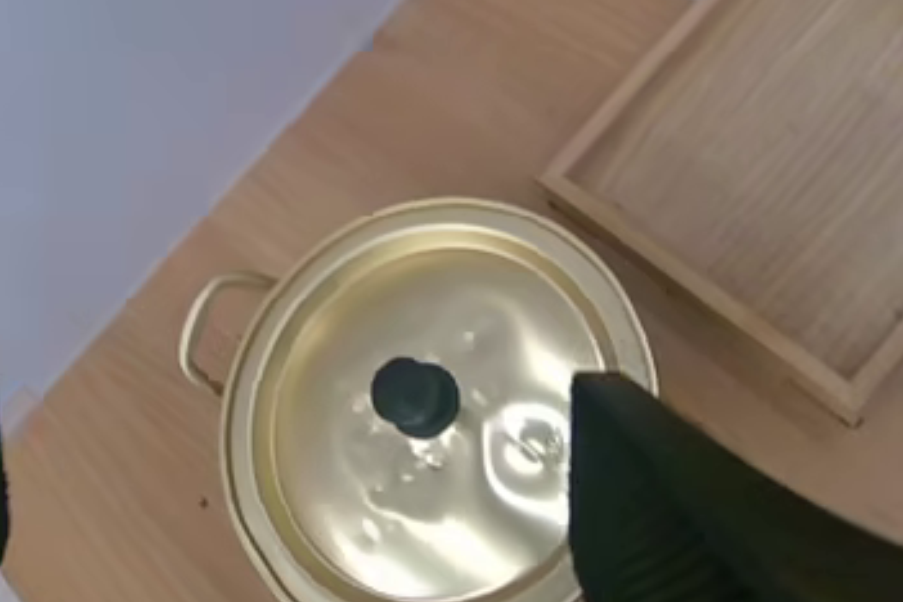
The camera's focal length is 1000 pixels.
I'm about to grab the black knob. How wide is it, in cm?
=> 3.7 cm wide.
